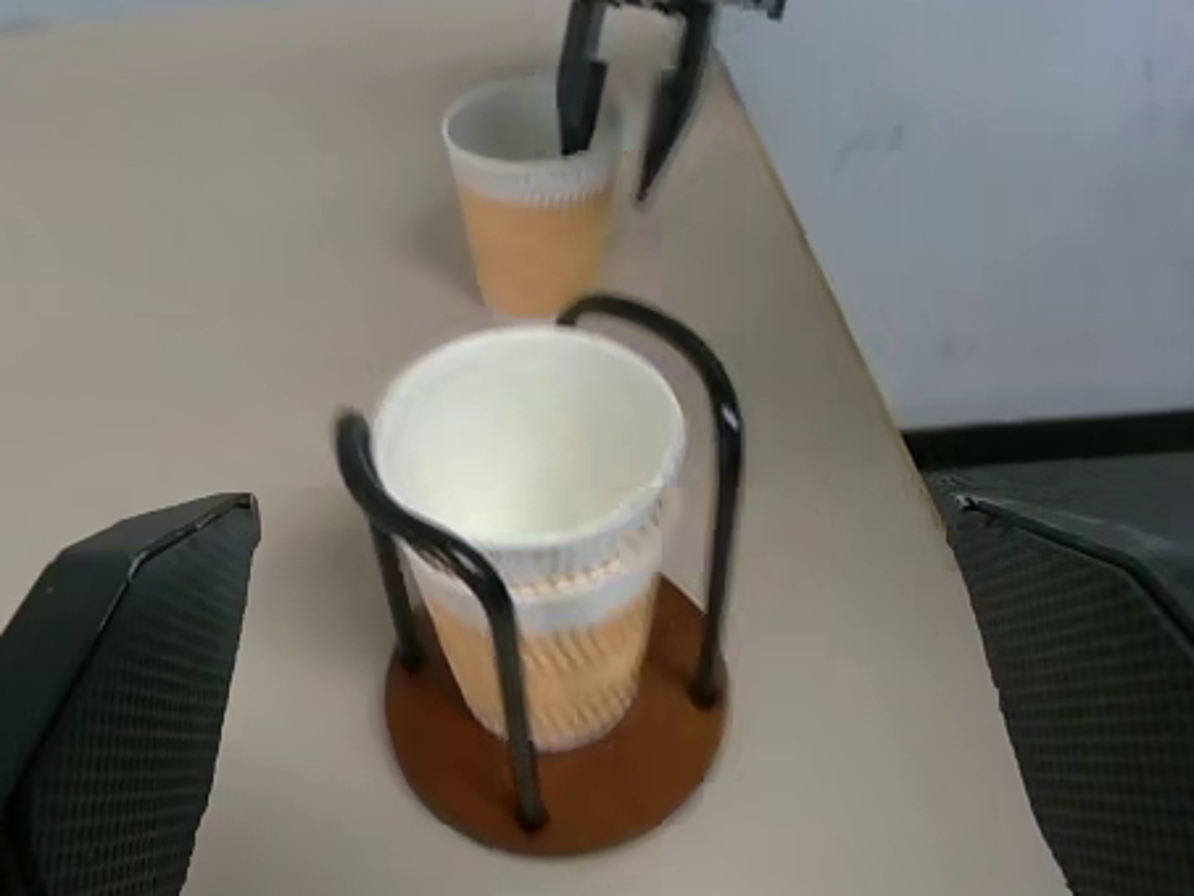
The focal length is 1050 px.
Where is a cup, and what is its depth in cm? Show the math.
Position in the image: (536, 201)
Endpoints: (462, 213), (616, 177)
Size in pixels = sqrt((616 - 462)**2 + (213 - 177)**2) = 158 px
Physical size ~ 6.2 cm
Distance from the camera = focal length * physical size / size in pixels = 1050 * 6.2 / 158 = 41.2 cm
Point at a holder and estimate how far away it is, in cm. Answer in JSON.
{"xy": [618, 794], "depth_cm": 28.9}
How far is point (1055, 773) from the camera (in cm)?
8.4
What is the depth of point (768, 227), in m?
0.474
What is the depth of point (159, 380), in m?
0.435
